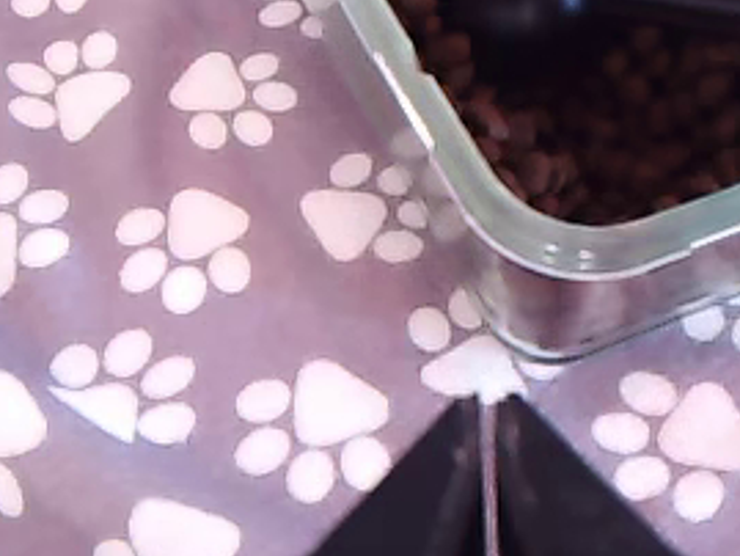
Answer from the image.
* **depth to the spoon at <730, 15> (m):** 0.25
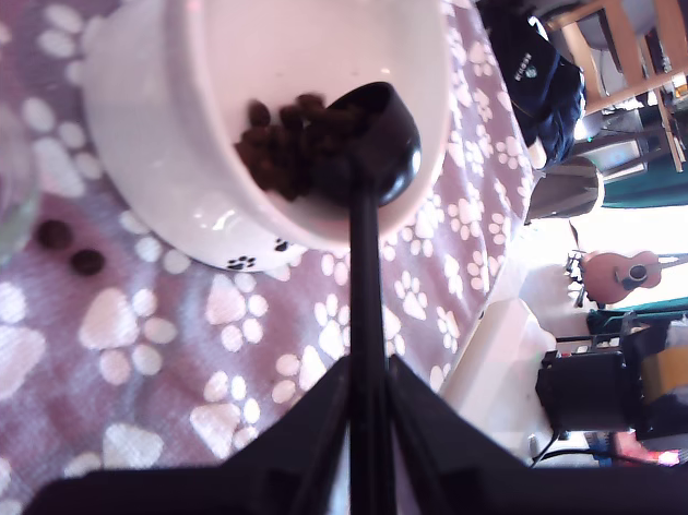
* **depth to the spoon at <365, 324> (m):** 0.12
